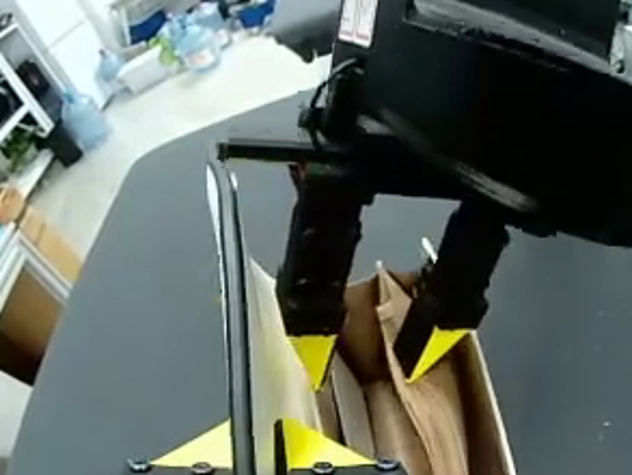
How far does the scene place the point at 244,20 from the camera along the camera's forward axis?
401.1cm

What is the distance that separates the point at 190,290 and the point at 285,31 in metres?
0.768

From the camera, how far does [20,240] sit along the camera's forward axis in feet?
2.871

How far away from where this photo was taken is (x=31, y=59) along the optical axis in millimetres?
3327

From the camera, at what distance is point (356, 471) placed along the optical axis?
0.278 ft

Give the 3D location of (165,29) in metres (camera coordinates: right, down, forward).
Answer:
(-1.351, -1.961, 3.776)

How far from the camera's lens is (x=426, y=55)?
9.0cm

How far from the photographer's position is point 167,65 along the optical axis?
3828 mm

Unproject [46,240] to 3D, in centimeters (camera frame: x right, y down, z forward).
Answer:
(-66.4, 0.2, 99.2)

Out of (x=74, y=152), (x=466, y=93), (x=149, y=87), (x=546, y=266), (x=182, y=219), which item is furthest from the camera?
(x=149, y=87)

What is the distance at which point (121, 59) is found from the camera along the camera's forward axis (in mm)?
4163

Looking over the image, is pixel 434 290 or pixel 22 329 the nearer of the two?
pixel 434 290

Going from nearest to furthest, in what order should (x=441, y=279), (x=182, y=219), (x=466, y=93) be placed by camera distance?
(x=466, y=93) → (x=441, y=279) → (x=182, y=219)

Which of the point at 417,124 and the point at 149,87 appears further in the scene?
the point at 149,87

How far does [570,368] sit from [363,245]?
0.703 ft

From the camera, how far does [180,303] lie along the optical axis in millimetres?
446

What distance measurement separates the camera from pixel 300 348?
18.6cm

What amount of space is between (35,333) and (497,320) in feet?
3.702

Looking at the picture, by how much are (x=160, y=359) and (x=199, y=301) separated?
70 millimetres

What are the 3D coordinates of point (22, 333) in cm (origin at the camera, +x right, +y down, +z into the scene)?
(-75.9, 24.7, 99.4)

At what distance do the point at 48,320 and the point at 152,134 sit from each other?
2374 mm

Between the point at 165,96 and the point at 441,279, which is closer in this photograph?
the point at 441,279

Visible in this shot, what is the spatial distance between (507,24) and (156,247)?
0.504 m
